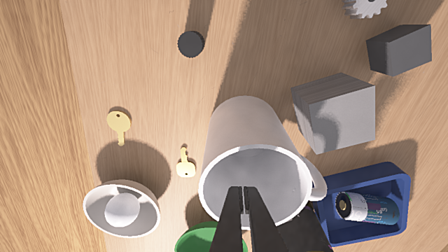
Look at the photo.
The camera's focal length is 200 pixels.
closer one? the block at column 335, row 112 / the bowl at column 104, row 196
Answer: the block
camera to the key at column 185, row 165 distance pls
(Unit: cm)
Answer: 25.0 centimetres
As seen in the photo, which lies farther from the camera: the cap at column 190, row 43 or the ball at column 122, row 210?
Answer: the ball
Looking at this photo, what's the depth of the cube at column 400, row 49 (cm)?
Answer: 16.4 centimetres
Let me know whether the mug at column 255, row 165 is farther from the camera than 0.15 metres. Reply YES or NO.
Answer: YES
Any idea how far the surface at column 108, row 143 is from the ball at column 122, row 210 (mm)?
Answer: 80 millimetres
